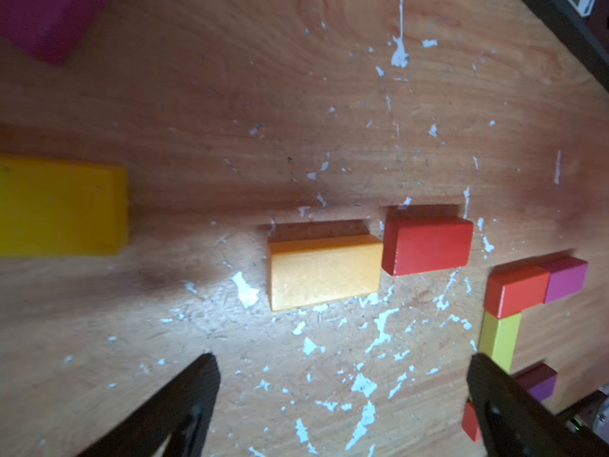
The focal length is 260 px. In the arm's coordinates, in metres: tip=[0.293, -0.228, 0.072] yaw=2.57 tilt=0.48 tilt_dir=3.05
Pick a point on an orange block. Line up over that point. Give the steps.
Orange block: pixel (324, 270)
Spot straight below the gripper: (309, 310)
Offset right in the image ≈ 0.008 m
Offset up in the image ≈ 0.018 m
Image right, in the arm's axes = (cos(yaw), sin(yaw)) = (cos(2.57), sin(2.57)) = (-0.841, 0.541)
Image up, in the arm's axes = (-sin(yaw), cos(yaw)) = (-0.541, -0.841)
Move = offset right × image right + offset up × image up = 0.008 × (-0.841, 0.541) + 0.018 × (-0.541, -0.841) = (-0.016, -0.011) m
Target = tip + move = (0.293, -0.228) + (-0.016, -0.011) = (0.277, -0.239) m
Length of the move = √((-0.016)² + (-0.011)²) = 0.019 m
Lined up to begin with (within 0.02 m)? 0.019 < 0.02, so yes
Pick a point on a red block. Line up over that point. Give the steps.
Red block: pixel (428, 246)
Spot straight below the gripper: (309, 310)
Offset right in the image ≈ 0.075 m
Offset up in the image ≈ 0.020 m
Image right, in the arm's axes = (cos(yaw), sin(yaw)) = (cos(2.57), sin(2.57)) = (-0.841, 0.541)
Image up, in the arm's axes = (-sin(yaw), cos(yaw)) = (-0.541, -0.841)
Move = offset right × image right + offset up × image up = 0.075 × (-0.841, 0.541) + 0.020 × (-0.541, -0.841) = (-0.074, 0.024) m
Target = tip + move = (0.293, -0.228) + (-0.074, 0.024) = (0.219, -0.204) m
Length of the move = √((-0.074)² + 0.024²) = 0.078 m
Lined up to begin with (within 0.02 m)? 0.078 ≥ 0.02, so no
